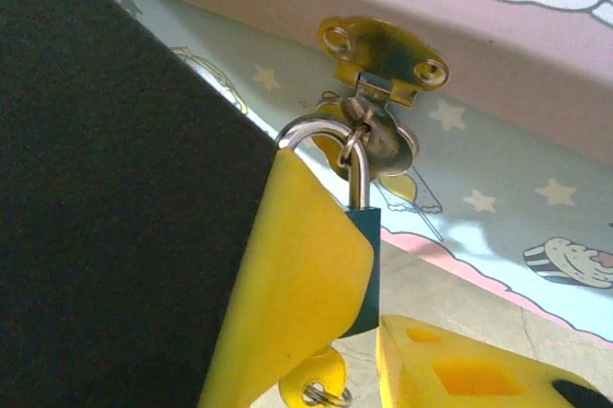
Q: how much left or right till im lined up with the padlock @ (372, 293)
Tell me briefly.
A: 0.011 meters right to line up with the padlock @ (372, 293).
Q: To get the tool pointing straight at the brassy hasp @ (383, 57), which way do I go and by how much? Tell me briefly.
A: Jog 0.012 meters right and 0.058 meters up.
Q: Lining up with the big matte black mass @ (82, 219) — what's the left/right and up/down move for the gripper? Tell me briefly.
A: Shift 0.024 meters left and 0.050 meters up.
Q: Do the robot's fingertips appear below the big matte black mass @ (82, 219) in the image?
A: Yes.
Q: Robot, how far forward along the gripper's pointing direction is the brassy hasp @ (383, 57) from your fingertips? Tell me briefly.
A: Something like 0.008 meters.
